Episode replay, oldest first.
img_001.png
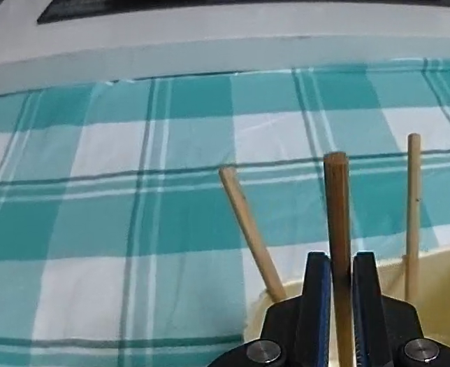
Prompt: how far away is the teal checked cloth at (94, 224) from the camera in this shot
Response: 37.9 cm.

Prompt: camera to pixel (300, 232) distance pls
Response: Depth: 35.8 cm.

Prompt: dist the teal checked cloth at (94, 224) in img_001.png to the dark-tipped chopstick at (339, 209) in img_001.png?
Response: My estimate is 29.2 cm.

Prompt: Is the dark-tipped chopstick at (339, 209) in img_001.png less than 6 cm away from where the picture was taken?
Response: No.

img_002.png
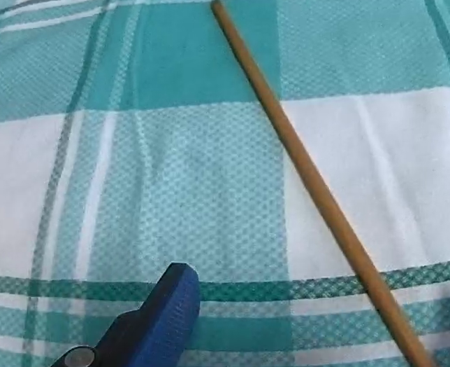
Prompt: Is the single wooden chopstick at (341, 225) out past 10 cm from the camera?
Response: Yes.

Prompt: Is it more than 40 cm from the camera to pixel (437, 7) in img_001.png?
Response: Yes.

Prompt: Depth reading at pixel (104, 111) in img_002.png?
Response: I'd estimate 18.3 cm.

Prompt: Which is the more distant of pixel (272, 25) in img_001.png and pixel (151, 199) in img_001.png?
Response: Probably pixel (272, 25) in img_001.png.

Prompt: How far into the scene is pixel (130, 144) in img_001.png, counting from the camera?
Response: Approximately 44.7 cm.

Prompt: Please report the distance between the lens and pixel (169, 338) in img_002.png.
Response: About 10.1 cm from the camera.

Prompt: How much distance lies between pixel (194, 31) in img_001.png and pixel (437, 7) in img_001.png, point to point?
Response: About 35.5 cm, straight-line.

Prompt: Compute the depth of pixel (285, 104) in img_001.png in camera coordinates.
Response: It's roughly 47.2 cm from the lens.

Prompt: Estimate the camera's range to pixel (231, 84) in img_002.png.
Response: Somewhere near 17.9 cm.

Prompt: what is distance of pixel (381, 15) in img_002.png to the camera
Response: Approximately 18.7 cm.

